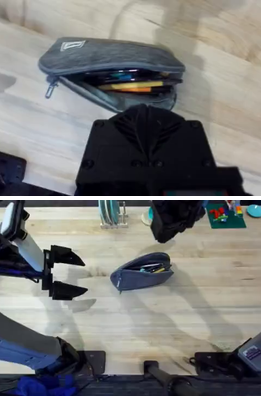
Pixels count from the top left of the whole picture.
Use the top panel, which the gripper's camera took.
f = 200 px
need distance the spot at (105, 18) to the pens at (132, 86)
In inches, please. 5.0 inches or so.
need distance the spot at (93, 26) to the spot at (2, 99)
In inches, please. 9.6 inches or so.
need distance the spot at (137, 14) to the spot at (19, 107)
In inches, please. 11.8 inches or so.
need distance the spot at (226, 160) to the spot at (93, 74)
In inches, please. 13.5 inches or so.
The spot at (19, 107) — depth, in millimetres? Maybe 427 millimetres.
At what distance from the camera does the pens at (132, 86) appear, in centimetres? The camera is 34.1 centimetres from the pens at (132, 86).
